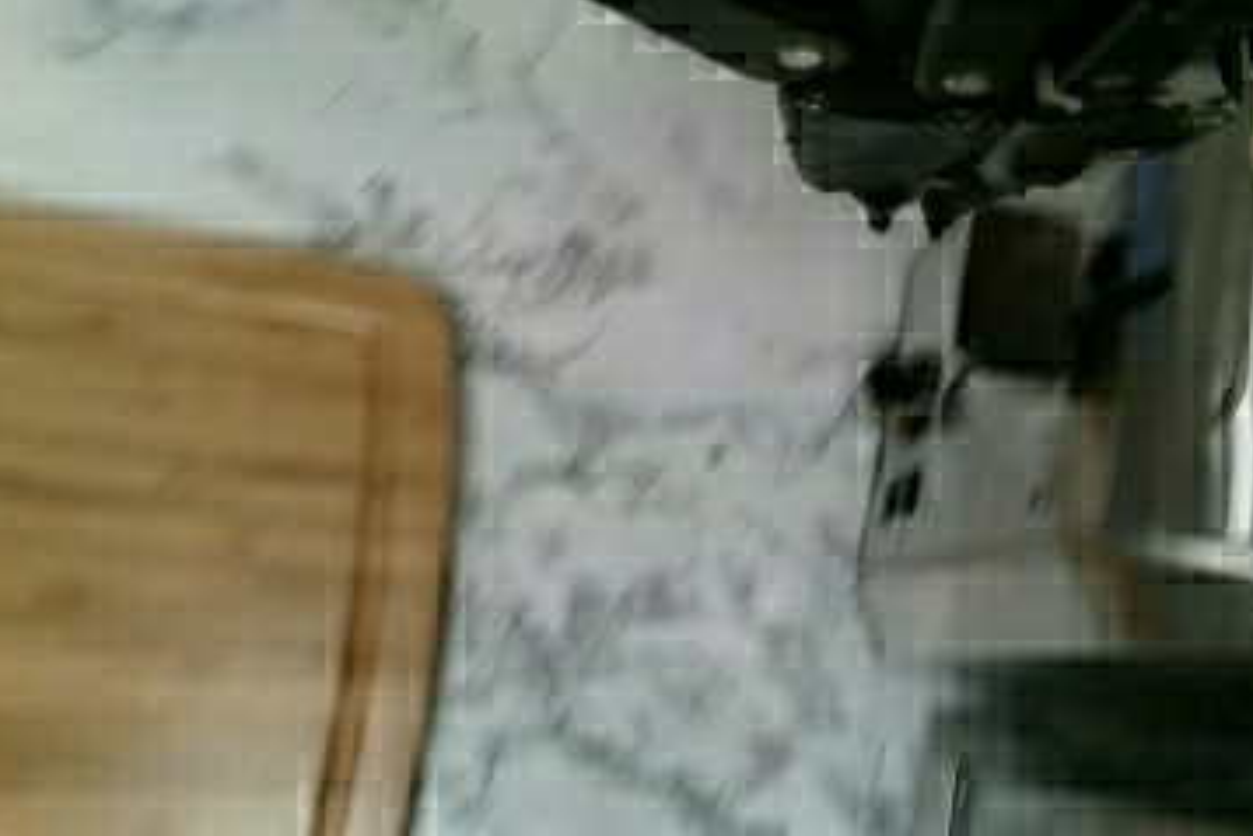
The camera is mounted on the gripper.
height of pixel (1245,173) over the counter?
~7.1 inches
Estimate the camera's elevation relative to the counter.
~14.6 inches
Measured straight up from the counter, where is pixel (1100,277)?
~6.1 inches
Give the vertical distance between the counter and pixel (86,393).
~0.7 inches
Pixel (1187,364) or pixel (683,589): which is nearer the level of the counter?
Pixel (683,589)
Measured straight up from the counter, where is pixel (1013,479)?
~5.0 inches
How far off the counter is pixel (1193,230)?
~6.8 inches
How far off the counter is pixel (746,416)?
~0.0 inches
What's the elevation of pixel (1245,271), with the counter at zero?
~7.1 inches
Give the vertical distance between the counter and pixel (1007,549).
~4.9 inches
